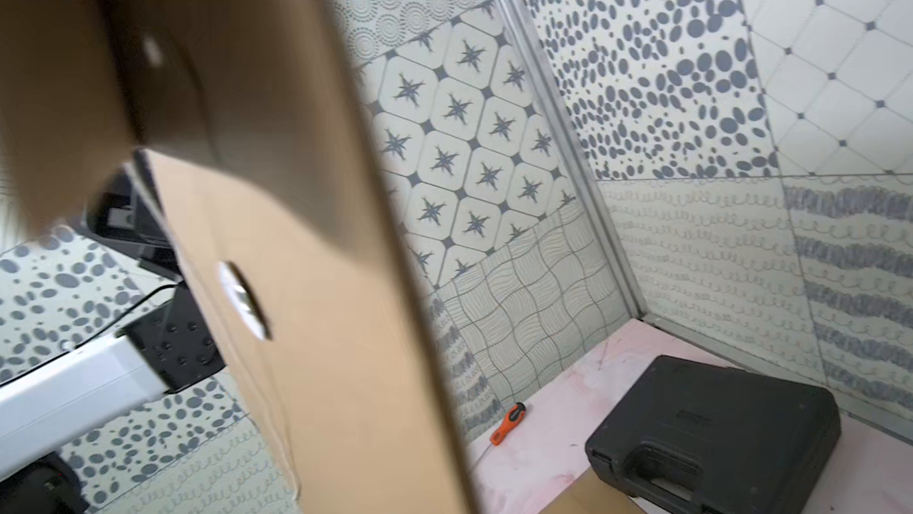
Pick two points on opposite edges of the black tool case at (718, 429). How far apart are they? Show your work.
Real size ≈ 18.5 cm
Edges: (673, 513), (750, 373)
Size in the image = √((750 − 673)² + (513 − 373)²) = 160 px
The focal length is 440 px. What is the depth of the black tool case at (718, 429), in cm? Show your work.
Distance from the camera = focal length × real size / size in the image = 440 × 18.5 / 160 = 50.9 cm
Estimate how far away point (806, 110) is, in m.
0.404
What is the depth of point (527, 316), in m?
0.851
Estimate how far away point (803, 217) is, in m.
0.467
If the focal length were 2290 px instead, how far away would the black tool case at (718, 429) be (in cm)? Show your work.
Distance from the camera = focal length × real size / size in the image = 2290 × 18.5 / 160 = 264.8 cm
